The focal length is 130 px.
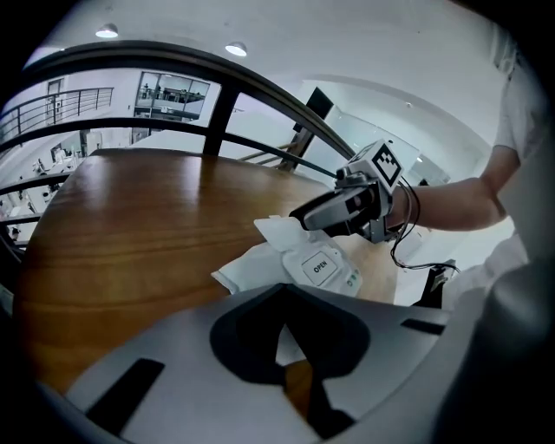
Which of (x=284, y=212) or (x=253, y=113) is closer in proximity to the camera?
(x=284, y=212)

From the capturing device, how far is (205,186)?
0.772ft

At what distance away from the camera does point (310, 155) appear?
3.782 m

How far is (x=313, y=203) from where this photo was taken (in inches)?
9.13

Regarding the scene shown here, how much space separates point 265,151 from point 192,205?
1.506 feet

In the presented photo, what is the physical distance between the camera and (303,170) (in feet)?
13.795

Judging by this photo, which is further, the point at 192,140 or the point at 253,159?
the point at 253,159

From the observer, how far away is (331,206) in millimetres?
162

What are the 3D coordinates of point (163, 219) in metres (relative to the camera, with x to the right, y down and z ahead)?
(-0.157, -0.004, 0.144)

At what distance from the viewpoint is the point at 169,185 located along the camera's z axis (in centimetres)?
18.9

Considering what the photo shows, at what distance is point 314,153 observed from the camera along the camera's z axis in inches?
145.83

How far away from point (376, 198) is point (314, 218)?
3.92 inches

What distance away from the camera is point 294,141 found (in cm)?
219.8

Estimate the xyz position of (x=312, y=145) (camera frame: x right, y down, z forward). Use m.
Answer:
(1.024, -2.420, 3.679)

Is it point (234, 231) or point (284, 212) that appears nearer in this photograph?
point (234, 231)

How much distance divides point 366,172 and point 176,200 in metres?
0.297

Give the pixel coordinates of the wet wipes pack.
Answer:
(326,265)

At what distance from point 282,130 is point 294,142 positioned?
0.338 metres
